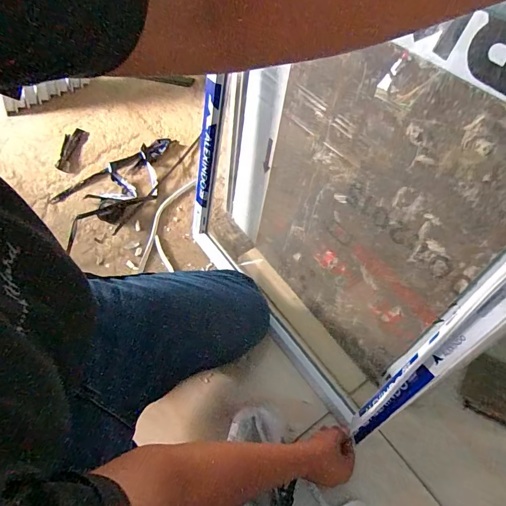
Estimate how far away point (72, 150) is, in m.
1.199
